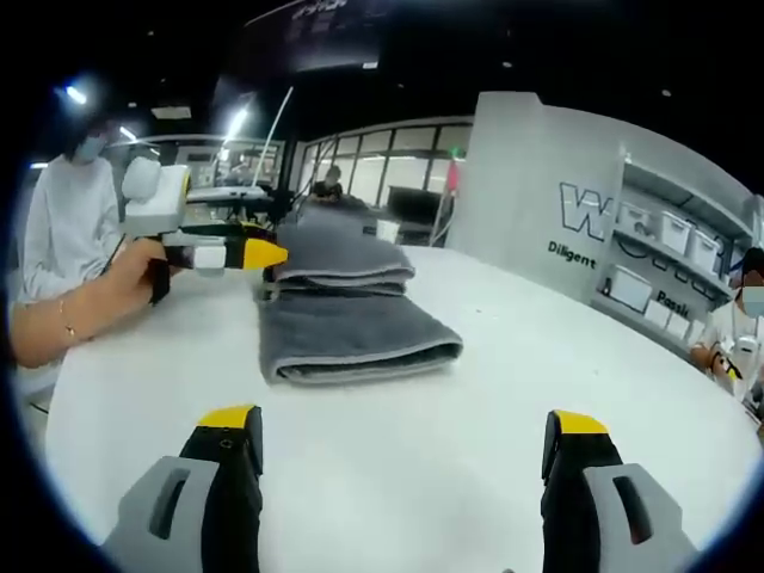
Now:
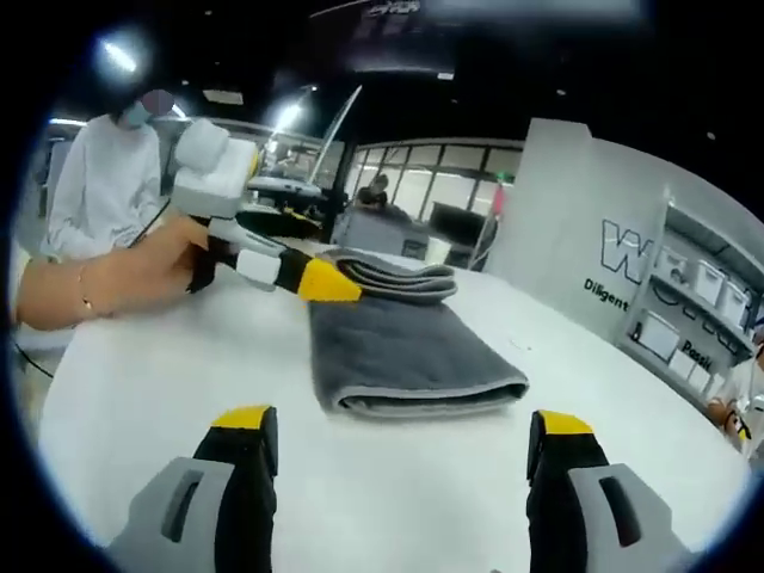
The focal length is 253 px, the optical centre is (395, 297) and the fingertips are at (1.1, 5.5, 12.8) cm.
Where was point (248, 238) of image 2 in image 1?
[199, 239]
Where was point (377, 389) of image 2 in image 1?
[309, 358]
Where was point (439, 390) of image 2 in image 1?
[365, 355]
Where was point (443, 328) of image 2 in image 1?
[382, 301]
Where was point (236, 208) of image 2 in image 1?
[179, 222]
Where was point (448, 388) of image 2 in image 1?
[374, 353]
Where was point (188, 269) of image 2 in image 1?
[148, 284]
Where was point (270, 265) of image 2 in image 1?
[219, 253]
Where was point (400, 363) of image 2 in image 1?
[331, 334]
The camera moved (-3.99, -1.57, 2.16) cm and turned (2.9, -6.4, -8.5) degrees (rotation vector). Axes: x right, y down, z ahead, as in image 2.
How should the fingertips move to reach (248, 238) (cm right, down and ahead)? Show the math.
Match in image 1: (199, 239)
Lens distortion: too large to triangulate
Depth by eye ≈ 16.2 cm
Right of the camera ≈ -11.0 cm
Down from the camera ≈ -4.4 cm
Offset = (right, down, depth) − fingertips = (-11.0, -4.4, 16.2) − (1.1, 5.5, 12.8) = (-12.1, -9.9, 3.4) cm
Between the fingers? no
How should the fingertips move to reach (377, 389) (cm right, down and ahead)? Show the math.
Match in image 1: (309, 358)
Lens distortion: too large to triangulate
Depth by eye ≈ 16.0 cm
Right of the camera ≈ -1.2 cm
Down from the camera ≈ 6.1 cm
Offset = (right, down, depth) − fingertips = (-1.2, 6.1, 16.0) − (1.1, 5.5, 12.8) = (-2.3, 0.6, 3.2) cm
Between the fingers? no
